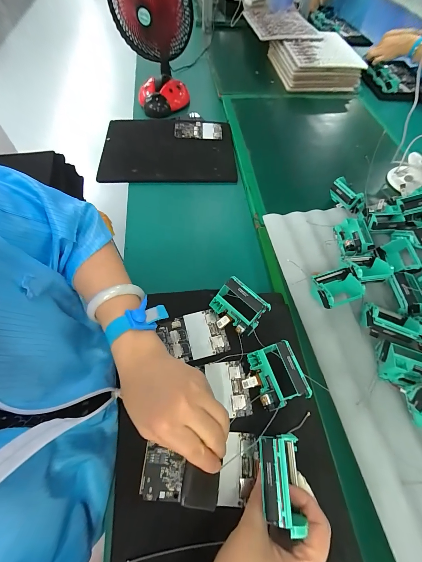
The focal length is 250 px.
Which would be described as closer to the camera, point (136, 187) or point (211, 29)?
point (136, 187)

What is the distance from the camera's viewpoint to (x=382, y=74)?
2.573 ft

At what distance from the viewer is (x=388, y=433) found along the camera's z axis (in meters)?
0.324

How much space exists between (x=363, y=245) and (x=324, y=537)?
41.0 cm

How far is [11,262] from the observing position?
23.1 centimetres

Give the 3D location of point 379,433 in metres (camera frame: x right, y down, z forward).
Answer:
(0.222, 0.202, 0.324)

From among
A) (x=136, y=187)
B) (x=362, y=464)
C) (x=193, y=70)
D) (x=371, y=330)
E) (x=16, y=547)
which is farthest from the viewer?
(x=193, y=70)

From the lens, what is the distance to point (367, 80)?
769 millimetres

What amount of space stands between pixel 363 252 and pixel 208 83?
0.681 metres

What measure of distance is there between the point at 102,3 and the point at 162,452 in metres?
2.362

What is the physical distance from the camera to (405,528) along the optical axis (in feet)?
0.913

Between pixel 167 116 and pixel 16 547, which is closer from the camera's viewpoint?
pixel 16 547

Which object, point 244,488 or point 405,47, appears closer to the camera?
point 244,488

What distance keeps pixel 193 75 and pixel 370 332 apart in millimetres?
852

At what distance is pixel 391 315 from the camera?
392mm

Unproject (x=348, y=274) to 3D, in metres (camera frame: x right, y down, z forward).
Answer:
(0.231, -0.011, 0.412)

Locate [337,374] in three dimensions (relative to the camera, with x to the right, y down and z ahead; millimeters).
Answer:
(184, 135, 356)

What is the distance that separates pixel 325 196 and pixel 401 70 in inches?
17.41

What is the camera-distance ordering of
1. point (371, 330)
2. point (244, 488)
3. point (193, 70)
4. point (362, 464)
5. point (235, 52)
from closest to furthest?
point (244, 488)
point (362, 464)
point (371, 330)
point (193, 70)
point (235, 52)

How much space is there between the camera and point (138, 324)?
26.6cm

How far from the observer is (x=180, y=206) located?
2.036 feet

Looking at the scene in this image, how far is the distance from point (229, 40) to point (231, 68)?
0.378 feet

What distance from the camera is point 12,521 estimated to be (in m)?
0.178
